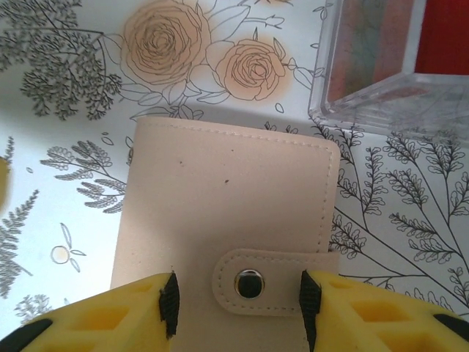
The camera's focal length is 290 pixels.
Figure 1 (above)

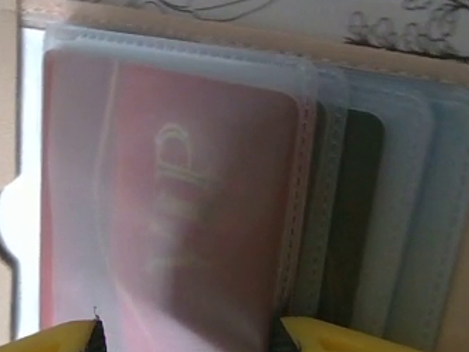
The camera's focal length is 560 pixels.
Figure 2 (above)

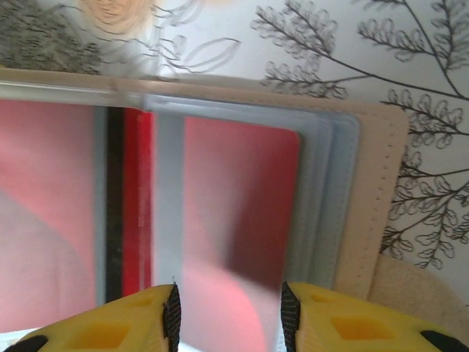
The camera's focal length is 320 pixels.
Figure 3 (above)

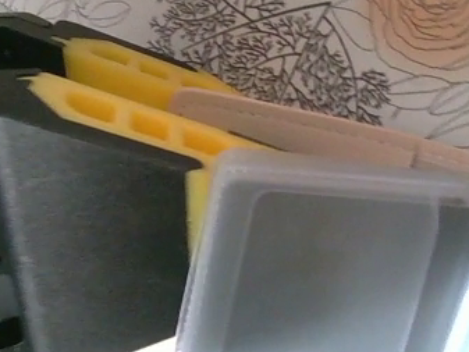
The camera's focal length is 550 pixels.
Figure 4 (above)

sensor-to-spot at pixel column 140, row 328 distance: 104 millimetres.
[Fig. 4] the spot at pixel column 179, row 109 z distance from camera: 134 millimetres.
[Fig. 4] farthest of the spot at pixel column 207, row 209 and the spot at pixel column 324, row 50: The spot at pixel column 324, row 50.
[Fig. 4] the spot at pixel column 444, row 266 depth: 119 millimetres.
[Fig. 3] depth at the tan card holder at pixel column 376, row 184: 90 millimetres.
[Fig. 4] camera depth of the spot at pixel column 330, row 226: 101 millimetres.
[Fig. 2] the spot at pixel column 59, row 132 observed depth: 107 millimetres.
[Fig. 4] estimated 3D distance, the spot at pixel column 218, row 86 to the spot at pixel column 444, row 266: 73 millimetres.
